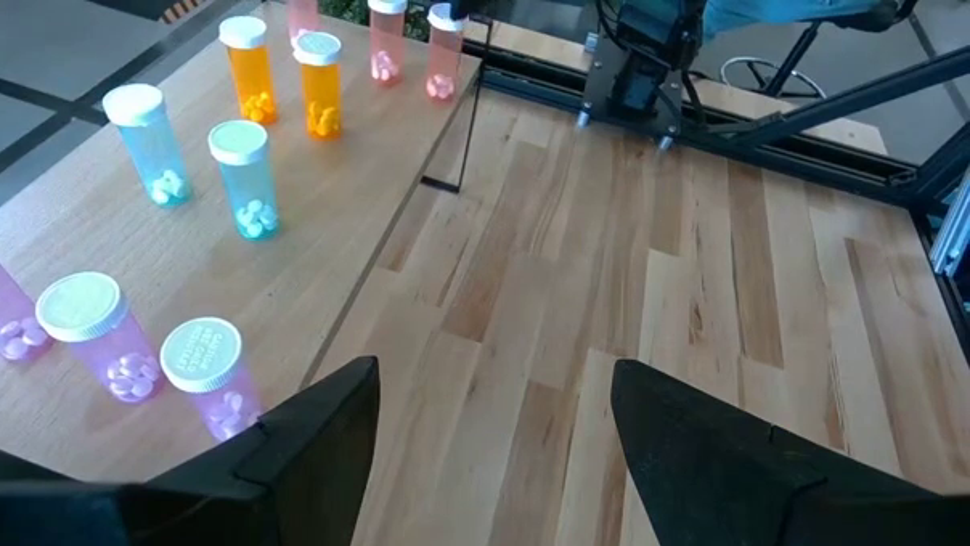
Operator: Which side of centre, right or left, is the only one the pink bottle at pixel (82, 313) is absent from?
Robot: right
Operator: Starting at the red-pink bottle at pixel (383, 42) in the picture, which direction, right or left, leads horizontally to the pink bottle at pixel (82, 313)?
Robot: left
Operator: Suppose a leash fixed at the camera lets a toy go as far as the red-pink bottle at pixel (383, 42) at most. Could the toy get to the pink bottle at pixel (82, 313)?
Robot: yes
Operator: A rope from the camera is just long enough to reach the pink bottle at pixel (82, 313). Would it reach the red-pink bottle at pixel (383, 42) too?
Robot: no
